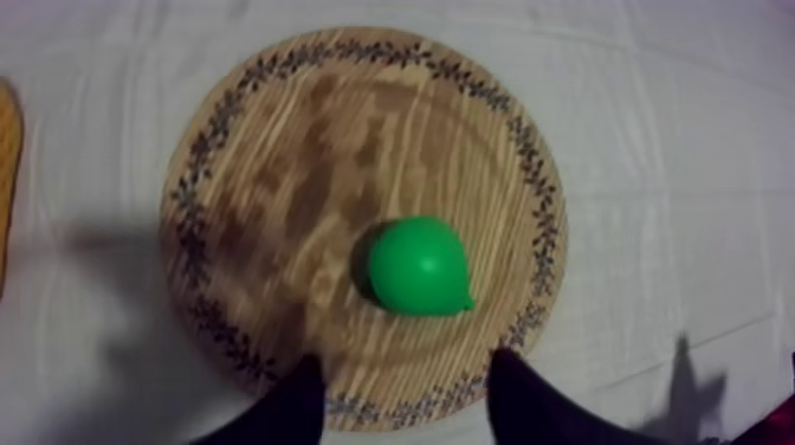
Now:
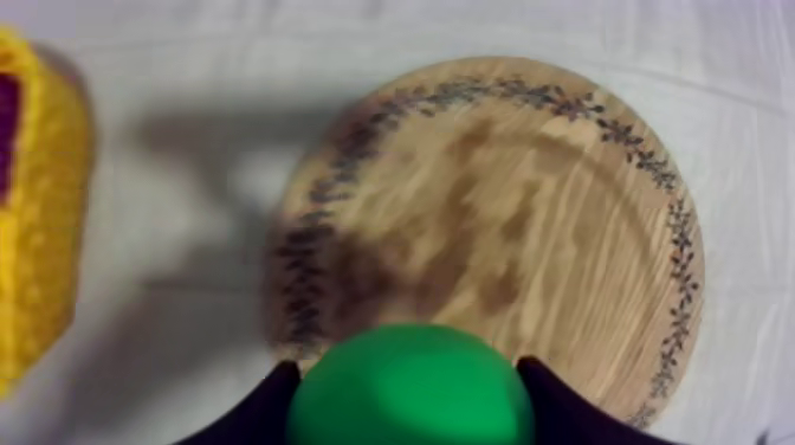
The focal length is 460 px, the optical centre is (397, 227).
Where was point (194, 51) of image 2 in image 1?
[103, 54]
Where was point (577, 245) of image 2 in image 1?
[426, 164]
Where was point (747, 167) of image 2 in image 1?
[585, 89]
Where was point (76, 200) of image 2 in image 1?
[10, 174]
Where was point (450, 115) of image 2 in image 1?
[300, 75]
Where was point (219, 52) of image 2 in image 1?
[122, 53]
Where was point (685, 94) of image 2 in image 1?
[509, 36]
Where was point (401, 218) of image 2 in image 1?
[268, 158]
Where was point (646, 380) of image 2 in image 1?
[526, 280]
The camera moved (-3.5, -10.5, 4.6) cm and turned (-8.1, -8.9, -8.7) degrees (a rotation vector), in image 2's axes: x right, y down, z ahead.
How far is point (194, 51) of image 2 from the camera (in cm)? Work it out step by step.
Match in image 1: (103, 54)
Lens distortion: too large to triangulate
Depth ≈ 27.2 cm
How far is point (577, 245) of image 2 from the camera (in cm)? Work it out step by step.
Match in image 1: (426, 164)
Lens distortion: too large to triangulate
Depth ≈ 30.0 cm
